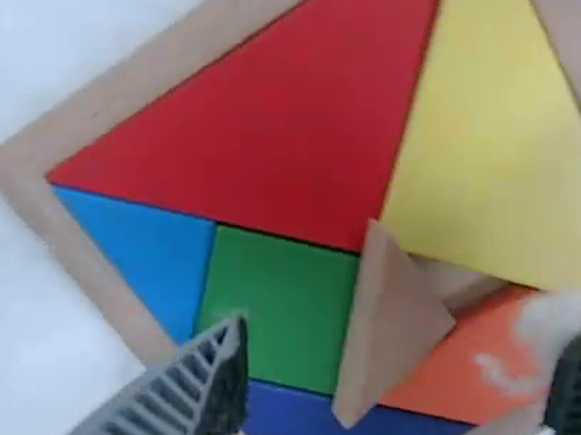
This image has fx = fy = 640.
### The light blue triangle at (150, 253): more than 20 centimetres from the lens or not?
no

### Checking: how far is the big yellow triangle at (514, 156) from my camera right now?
13.3 centimetres

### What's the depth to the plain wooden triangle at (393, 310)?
13.9 centimetres

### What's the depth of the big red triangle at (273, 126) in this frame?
12.9 centimetres

